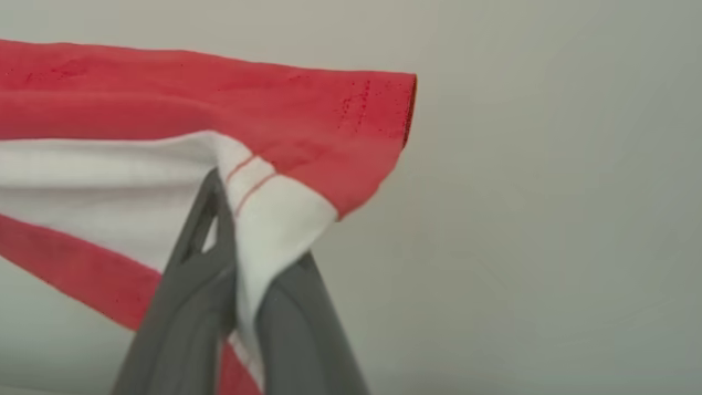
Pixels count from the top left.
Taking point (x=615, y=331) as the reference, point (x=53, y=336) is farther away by 0.142 meters.
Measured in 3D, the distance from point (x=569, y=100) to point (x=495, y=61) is 0.058 meters.
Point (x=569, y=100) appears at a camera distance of 0.406 meters.
